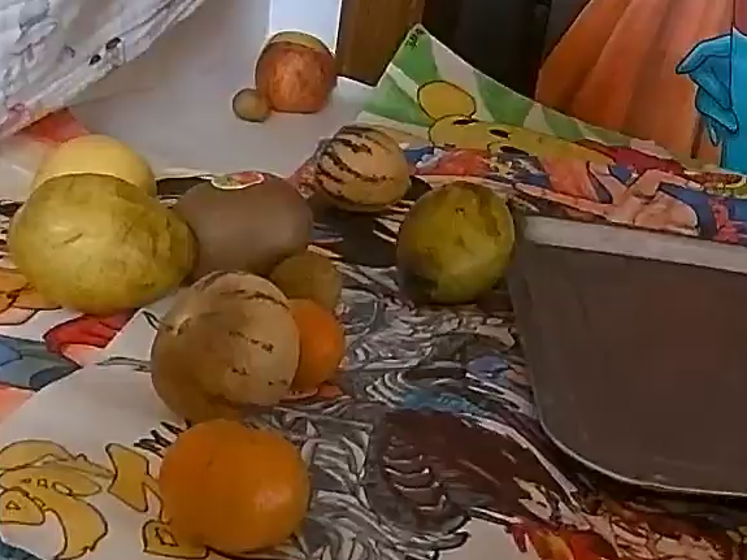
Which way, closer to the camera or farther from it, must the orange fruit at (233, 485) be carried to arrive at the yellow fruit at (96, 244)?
Farther
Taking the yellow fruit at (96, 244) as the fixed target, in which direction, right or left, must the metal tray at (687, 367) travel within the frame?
Left
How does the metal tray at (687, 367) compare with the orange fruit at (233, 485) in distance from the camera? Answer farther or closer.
Farther
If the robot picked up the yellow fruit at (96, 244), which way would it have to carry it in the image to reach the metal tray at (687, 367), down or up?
Down
